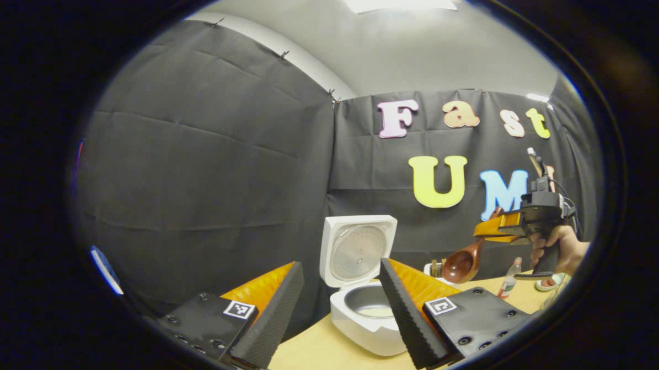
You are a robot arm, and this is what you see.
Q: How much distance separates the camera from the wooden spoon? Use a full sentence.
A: From where the picture was taken, the wooden spoon is about 0.279 metres away.
